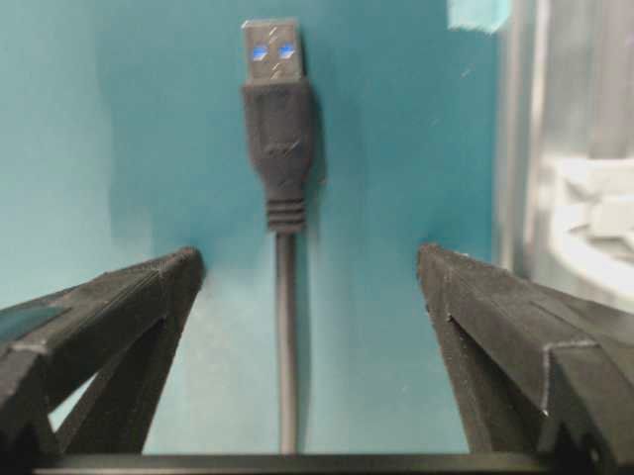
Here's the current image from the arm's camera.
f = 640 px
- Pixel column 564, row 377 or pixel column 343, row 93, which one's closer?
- That would be pixel column 564, row 377.
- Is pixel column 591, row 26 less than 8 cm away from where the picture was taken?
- No.
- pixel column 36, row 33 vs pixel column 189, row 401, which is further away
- Pixel column 189, row 401, by depth.
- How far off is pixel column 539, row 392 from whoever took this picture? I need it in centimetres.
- 8.9 cm from the camera.
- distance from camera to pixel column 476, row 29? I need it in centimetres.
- Around 14.4 cm.
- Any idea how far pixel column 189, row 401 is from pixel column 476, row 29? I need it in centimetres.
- Straight line: 12.5 cm.
